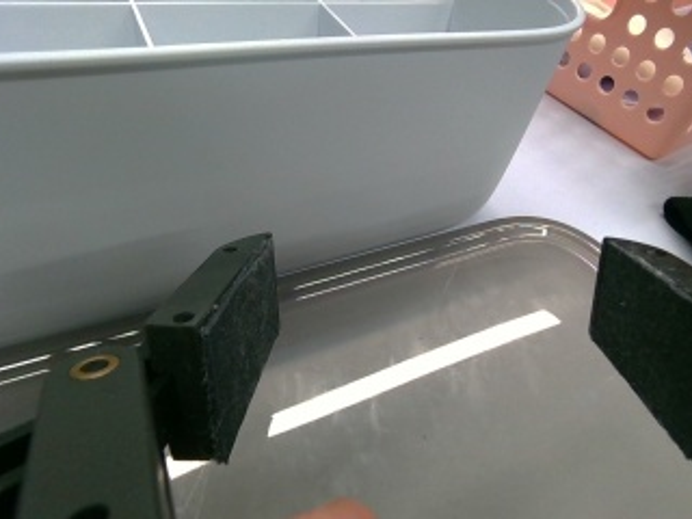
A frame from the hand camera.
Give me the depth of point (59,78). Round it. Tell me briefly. Roughly 0.08 m from the viewpoint.
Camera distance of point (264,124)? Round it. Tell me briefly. Point (264,124) sits about 0.11 m away.
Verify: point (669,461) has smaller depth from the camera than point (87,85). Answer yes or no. No
